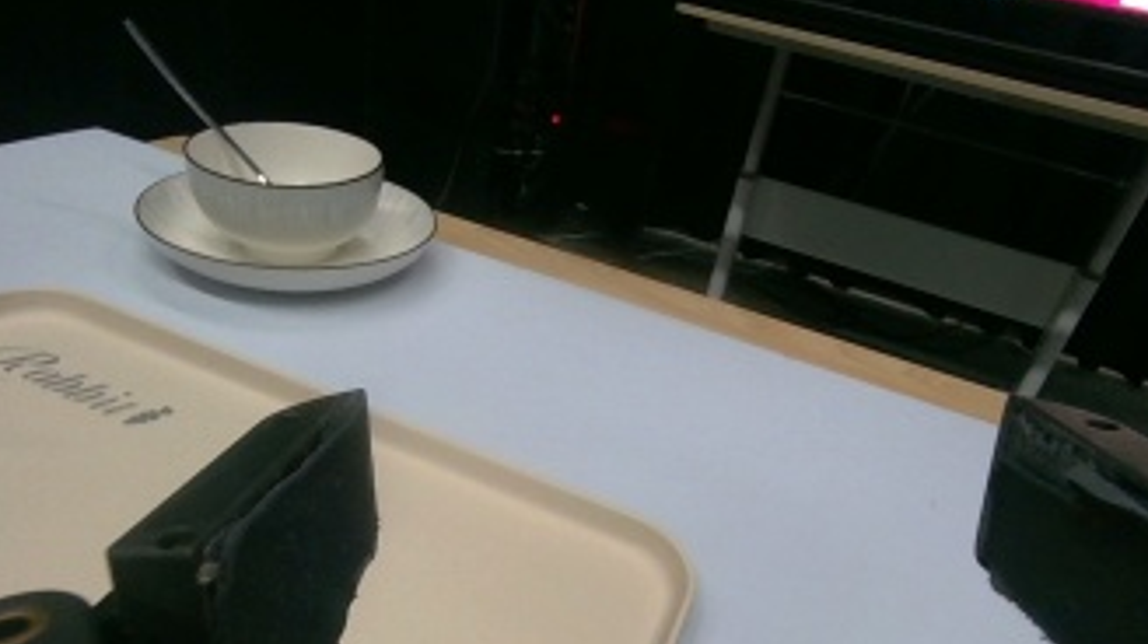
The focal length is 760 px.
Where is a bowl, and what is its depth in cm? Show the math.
Location: (299, 215)
Endpoints: (194, 192), (379, 192)
Apparent size = 379 - 194 = 185 px
Actual size ≈ 10.2 cm
Depth = focal length × actual size / apparent size = 760 × 10.2 / 185 = 41.9 cm
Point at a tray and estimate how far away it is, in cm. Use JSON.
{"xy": [47, 407], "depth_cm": 33.3}
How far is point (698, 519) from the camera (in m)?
0.351
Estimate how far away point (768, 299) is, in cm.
209.6
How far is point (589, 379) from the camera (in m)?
0.436
